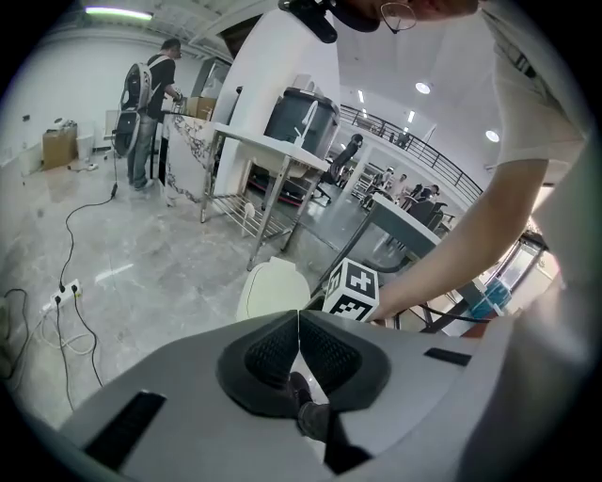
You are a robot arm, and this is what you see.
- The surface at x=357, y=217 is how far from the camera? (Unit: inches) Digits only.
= 97.3
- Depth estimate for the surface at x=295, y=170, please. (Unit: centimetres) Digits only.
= 79.7
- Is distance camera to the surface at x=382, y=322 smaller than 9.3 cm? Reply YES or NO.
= NO
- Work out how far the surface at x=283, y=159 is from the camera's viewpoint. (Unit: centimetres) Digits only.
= 64.1
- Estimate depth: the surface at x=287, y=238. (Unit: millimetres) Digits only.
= 1238
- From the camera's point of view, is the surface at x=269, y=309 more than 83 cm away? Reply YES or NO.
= NO
